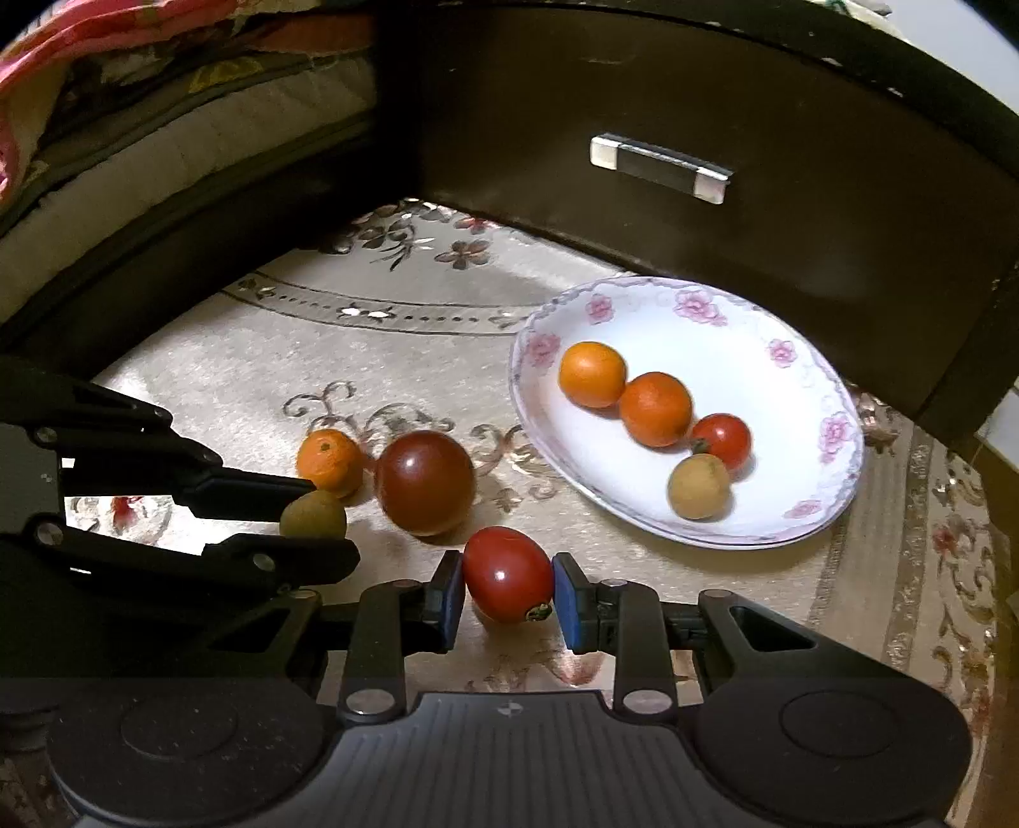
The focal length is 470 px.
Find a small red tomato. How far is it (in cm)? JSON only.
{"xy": [507, 573], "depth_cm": 13.1}
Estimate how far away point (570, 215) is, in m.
0.321
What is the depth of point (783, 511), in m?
0.184
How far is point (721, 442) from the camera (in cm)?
19.4
